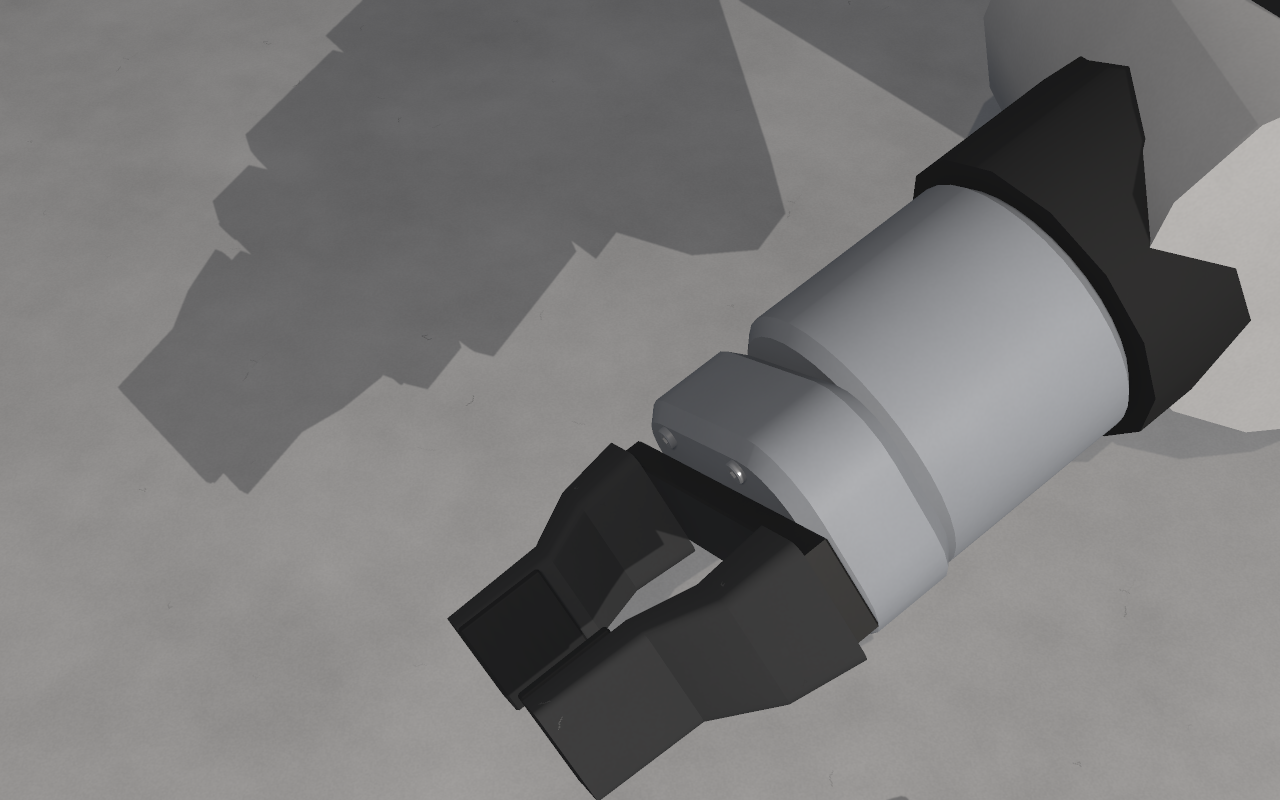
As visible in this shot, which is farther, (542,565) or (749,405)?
(542,565)

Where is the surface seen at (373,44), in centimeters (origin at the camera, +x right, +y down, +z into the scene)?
(-11.2, -14.9, 69.4)

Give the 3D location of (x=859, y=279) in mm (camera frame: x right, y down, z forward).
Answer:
(44, -24, 332)

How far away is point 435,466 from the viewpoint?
519mm

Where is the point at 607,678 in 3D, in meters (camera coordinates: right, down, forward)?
(-0.006, 0.051, 0.300)

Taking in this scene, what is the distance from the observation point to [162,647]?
46.9cm

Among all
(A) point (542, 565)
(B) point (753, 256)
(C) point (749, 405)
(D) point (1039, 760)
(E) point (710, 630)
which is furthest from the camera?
(B) point (753, 256)

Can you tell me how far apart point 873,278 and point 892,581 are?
0.06 m

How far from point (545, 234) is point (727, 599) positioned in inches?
12.88

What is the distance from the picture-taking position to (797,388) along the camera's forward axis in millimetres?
320

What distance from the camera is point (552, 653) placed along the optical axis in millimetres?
351

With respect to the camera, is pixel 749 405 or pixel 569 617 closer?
pixel 749 405

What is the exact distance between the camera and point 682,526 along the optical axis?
1.209 ft

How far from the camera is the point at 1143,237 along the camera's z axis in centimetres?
32.4

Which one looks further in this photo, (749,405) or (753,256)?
(753,256)

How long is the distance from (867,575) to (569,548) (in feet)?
0.24

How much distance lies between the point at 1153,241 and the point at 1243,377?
5.0 cm

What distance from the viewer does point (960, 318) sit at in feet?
1.05

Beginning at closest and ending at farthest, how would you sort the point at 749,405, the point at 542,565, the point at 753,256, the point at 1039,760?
the point at 749,405 → the point at 542,565 → the point at 1039,760 → the point at 753,256

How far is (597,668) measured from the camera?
11.81 inches

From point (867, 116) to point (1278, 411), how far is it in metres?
0.32

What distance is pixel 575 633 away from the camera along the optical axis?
1.156ft

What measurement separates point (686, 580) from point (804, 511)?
0.18m
